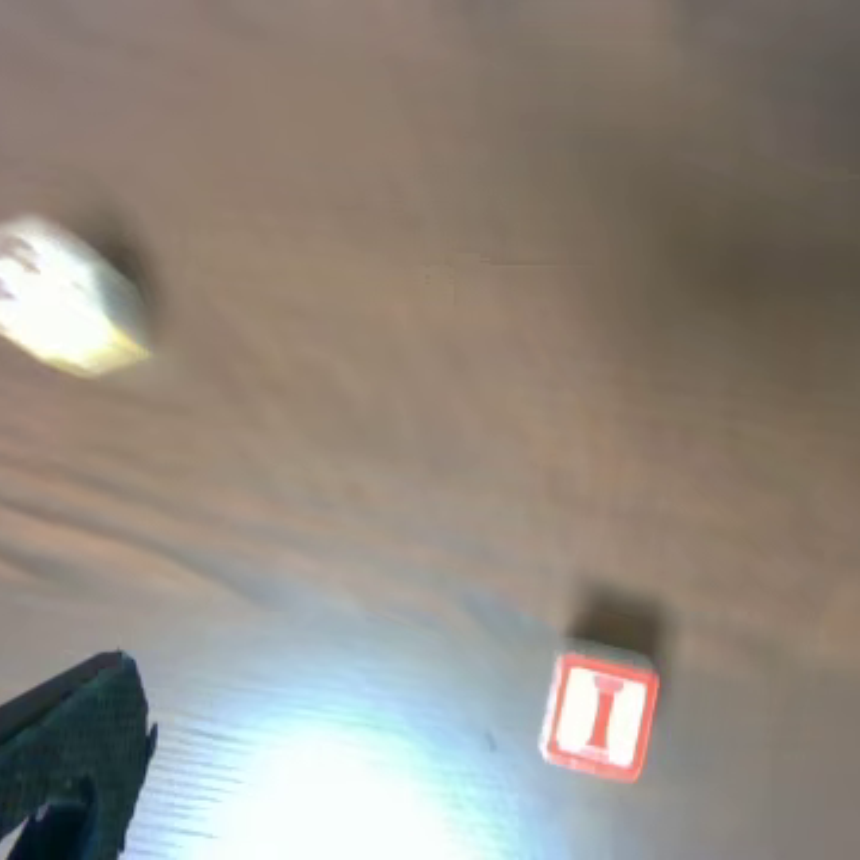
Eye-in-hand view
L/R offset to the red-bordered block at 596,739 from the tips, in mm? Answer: 26 mm right.
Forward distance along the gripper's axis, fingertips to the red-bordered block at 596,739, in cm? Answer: About 10.7 cm.
